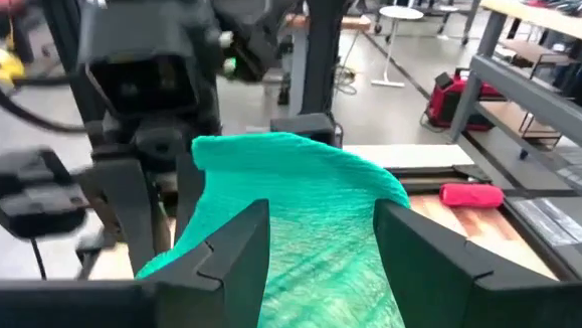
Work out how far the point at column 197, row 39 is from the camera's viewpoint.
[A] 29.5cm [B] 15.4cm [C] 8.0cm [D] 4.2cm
B

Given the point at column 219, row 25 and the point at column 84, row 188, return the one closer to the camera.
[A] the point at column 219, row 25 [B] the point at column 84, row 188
B

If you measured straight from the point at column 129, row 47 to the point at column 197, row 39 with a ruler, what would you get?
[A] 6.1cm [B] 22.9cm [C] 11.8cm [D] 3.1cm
D

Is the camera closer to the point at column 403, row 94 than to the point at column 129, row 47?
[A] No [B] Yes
A

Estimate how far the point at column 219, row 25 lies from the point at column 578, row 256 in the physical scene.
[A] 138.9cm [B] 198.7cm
B

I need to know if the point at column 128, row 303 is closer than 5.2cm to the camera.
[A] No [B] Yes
B

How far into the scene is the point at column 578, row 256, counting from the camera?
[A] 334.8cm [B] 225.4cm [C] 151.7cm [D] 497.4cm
C

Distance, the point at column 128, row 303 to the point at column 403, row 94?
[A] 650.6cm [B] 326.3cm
B

